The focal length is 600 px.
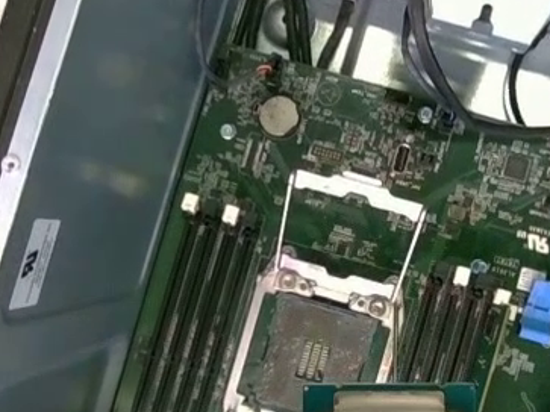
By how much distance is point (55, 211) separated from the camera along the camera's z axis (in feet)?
0.653

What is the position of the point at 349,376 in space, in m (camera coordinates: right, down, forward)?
(0.037, 0.084, 0.294)

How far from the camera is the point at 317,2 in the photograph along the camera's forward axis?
32.9 centimetres

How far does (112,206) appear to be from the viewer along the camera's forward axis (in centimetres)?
24.8

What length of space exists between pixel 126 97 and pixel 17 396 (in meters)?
0.111

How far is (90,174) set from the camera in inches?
8.51

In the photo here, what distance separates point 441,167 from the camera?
29.7cm

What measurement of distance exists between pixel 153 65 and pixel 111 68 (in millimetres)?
41

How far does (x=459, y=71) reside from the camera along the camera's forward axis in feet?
1.026

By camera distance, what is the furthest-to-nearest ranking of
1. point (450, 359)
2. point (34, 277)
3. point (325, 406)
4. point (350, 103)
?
point (350, 103) → point (450, 359) → point (34, 277) → point (325, 406)

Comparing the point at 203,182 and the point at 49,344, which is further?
the point at 203,182

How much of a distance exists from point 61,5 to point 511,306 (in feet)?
0.768

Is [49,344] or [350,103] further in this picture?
[350,103]

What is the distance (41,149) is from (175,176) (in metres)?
0.140

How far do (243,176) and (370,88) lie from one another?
0.079 m

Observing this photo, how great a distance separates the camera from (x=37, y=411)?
0.240 m

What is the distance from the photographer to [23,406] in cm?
22.7

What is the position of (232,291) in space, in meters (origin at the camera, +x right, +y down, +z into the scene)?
(-0.020, 0.043, 0.304)

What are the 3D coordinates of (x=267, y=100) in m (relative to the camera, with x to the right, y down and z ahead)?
(-0.003, -0.053, 0.306)

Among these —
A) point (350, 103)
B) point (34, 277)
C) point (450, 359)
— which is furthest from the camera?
point (350, 103)

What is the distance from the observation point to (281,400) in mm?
298

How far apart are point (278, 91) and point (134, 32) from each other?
0.109 m

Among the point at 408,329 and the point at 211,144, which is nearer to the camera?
the point at 408,329
